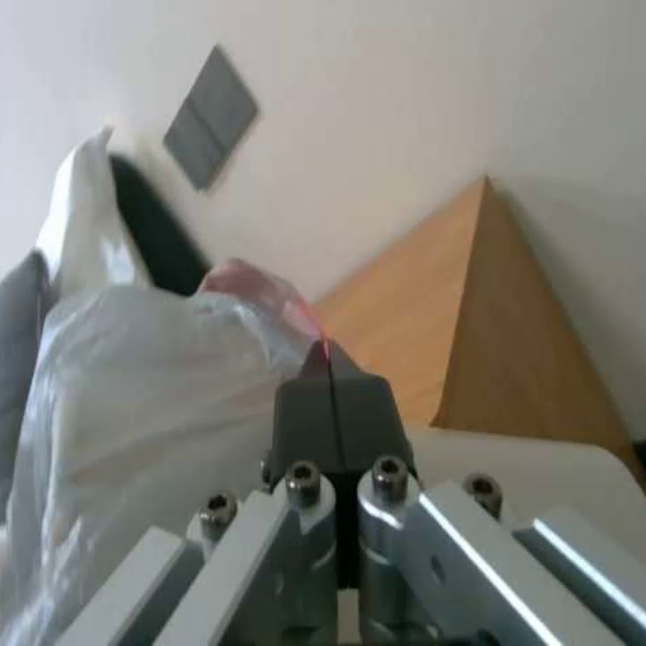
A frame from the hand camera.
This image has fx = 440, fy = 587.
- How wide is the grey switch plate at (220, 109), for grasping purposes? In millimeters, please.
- approx. 104 millimeters
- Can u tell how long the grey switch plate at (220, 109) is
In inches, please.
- approx. 6.6 inches
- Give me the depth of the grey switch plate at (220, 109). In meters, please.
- approx. 0.673 meters
